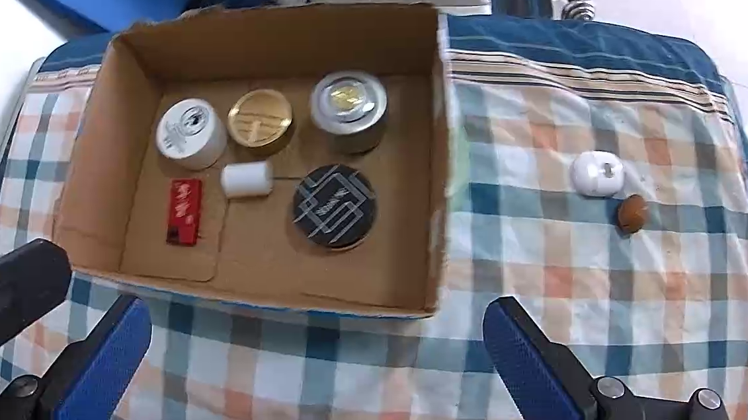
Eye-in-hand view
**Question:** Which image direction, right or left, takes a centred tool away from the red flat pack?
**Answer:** right

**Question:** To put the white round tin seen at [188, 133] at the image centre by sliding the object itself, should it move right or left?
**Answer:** right

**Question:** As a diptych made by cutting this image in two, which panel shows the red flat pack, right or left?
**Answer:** left

